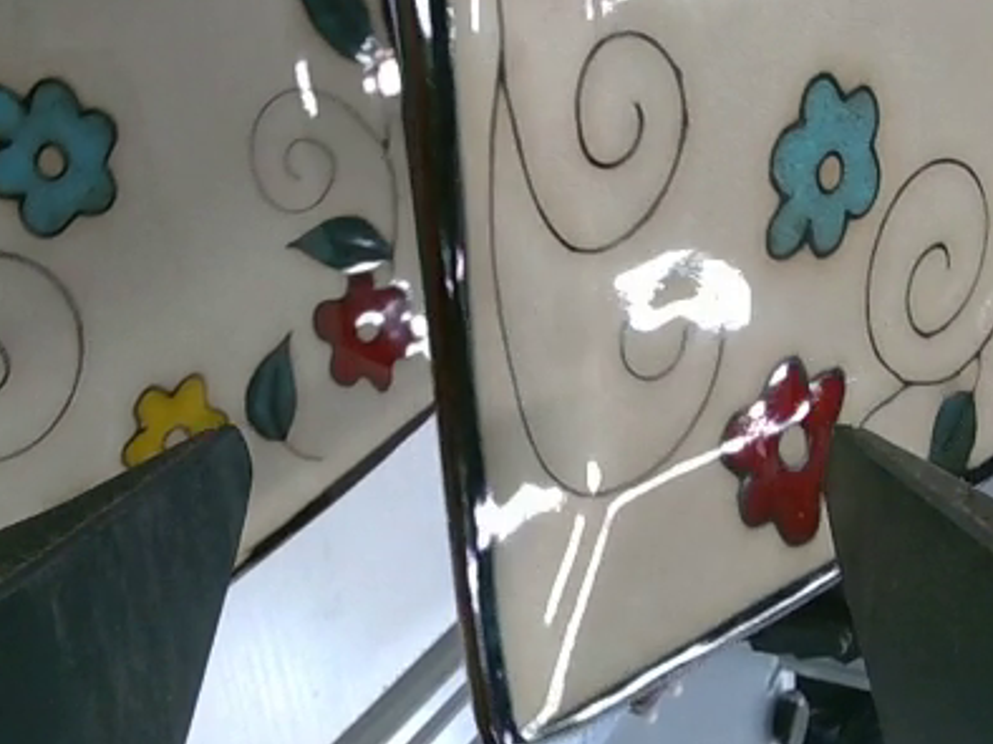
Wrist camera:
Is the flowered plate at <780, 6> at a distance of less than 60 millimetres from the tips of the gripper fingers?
Nope

